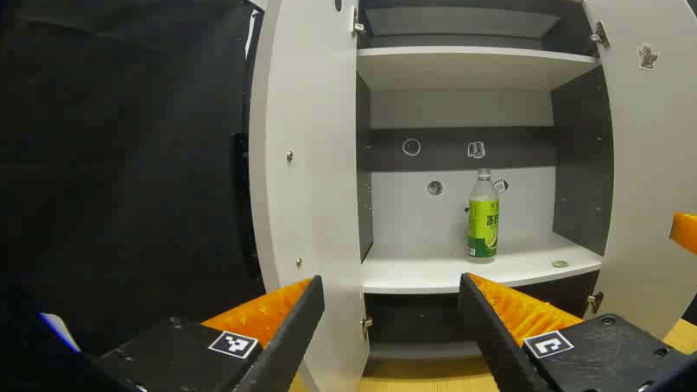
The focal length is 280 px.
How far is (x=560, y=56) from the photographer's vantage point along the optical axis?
1.056ft

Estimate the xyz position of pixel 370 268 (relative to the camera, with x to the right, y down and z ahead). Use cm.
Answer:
(3.7, 16.1, 51.5)

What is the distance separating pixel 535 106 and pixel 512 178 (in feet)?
0.744

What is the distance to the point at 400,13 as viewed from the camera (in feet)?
1.517

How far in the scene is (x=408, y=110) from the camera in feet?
2.052

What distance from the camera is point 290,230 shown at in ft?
0.677

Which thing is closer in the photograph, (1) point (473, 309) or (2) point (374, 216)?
(1) point (473, 309)

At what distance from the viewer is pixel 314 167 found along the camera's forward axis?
0.256m

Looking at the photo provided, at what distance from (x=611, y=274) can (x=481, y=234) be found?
280 millimetres

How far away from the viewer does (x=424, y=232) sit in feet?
2.180

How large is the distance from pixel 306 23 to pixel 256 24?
1.081 metres

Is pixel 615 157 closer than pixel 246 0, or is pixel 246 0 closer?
pixel 615 157

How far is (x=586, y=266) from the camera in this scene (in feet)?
1.156

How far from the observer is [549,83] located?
46.1 cm

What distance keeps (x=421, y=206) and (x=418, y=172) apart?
0.097m

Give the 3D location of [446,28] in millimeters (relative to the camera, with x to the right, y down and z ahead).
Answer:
(224, -453, 512)

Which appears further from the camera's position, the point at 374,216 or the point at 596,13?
the point at 374,216

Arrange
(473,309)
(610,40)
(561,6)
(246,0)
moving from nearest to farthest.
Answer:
(473,309) < (610,40) < (561,6) < (246,0)

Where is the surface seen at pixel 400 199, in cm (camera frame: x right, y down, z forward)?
(12.5, 1.0, 66.3)

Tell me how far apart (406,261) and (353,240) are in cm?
20.6

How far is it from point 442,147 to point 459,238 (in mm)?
267

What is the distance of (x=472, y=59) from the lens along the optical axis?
1.287 feet

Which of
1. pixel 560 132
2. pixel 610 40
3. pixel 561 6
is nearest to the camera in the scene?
pixel 610 40
